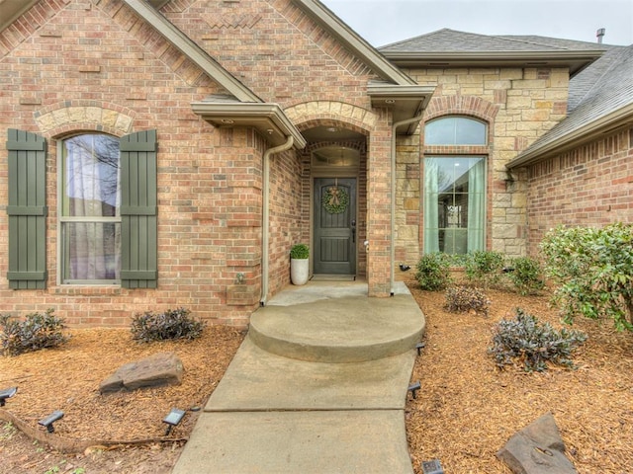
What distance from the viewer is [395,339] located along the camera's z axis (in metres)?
3.21

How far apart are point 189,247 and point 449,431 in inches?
134

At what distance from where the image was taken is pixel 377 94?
4.38 metres

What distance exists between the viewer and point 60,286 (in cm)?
409

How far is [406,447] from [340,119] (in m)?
4.27

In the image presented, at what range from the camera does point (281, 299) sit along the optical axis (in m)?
4.71

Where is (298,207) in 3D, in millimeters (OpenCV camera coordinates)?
(-371, -592, 6465)

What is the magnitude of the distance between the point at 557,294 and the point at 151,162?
5003 mm

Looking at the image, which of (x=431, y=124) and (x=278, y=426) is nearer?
(x=278, y=426)

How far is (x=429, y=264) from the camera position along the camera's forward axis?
5.92 m

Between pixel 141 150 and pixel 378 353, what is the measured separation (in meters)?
3.67

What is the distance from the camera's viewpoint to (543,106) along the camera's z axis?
645 centimetres

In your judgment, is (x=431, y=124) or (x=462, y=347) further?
(x=431, y=124)

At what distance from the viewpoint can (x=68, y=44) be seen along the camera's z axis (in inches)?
155

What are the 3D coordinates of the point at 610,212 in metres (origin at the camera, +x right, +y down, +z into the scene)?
(4.15, -0.34, 4.50)

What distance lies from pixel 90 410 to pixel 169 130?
10.2ft

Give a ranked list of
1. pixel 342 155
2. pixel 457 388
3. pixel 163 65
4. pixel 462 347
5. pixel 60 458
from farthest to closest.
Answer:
pixel 342 155 > pixel 163 65 > pixel 462 347 > pixel 457 388 > pixel 60 458

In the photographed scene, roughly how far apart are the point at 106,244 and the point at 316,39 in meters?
4.22

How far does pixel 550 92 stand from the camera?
643 centimetres

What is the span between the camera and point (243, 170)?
13.2ft

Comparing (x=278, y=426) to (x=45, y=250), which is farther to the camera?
(x=45, y=250)

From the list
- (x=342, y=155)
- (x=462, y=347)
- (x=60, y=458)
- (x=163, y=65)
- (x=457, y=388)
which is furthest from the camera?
(x=342, y=155)

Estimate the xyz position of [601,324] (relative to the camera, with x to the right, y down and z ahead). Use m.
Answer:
(3.09, 0.95, 3.45)
